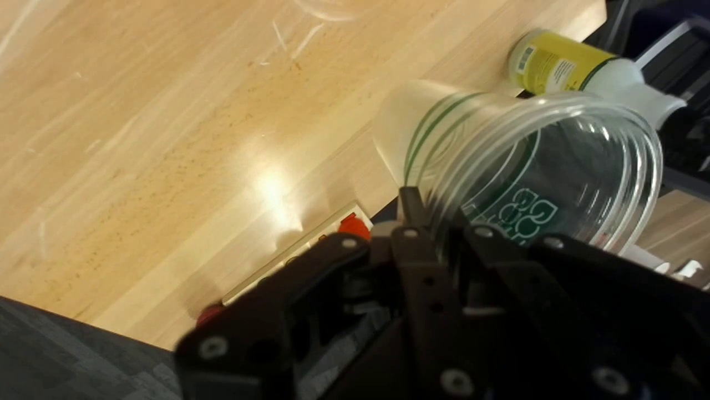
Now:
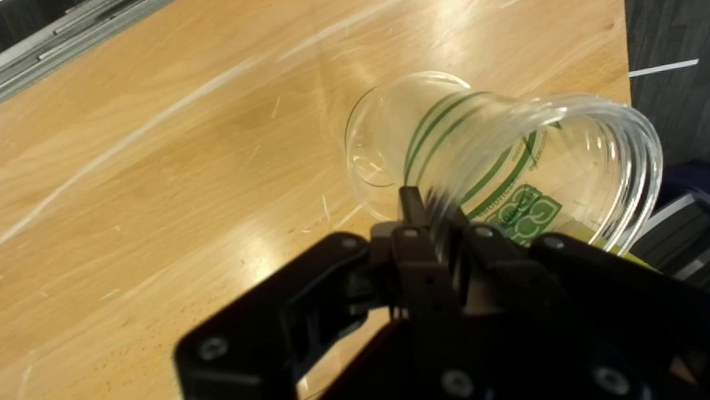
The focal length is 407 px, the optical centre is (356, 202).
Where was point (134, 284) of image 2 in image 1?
[112, 134]
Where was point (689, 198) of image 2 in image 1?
[684, 26]
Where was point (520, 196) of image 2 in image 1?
moved
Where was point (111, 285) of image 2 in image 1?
[91, 136]
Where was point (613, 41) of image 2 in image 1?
out of view
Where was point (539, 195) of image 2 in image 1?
moved
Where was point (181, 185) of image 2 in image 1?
[126, 21]
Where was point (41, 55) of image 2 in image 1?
out of view
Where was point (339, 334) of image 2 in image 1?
on the gripper
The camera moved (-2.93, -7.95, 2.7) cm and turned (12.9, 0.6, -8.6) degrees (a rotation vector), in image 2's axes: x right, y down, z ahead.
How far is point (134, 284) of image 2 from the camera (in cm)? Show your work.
Match in image 1: (112, 134)
Lens distortion: small
With the camera's turn undone = (112, 134) rotated by (-12.9, -0.6, 8.6) degrees = (117, 190)
Disparity in y = 190 - 284 = -94 px
Pixels from centre = 190 - 202 = -12 px
Depth = (focal length · move down - pixels from centre · move ahead) / disparity = (407 · (-7.95) - (-12) · 2.7) / (-94) = (-3235.65 - (-32.4)) / (-94) = -3203.25 / (-94) = 34.1 cm
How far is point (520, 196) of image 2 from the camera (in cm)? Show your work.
Match in image 1: it moved, so can't triangulate
Depth by eye ≈ 19.9 cm
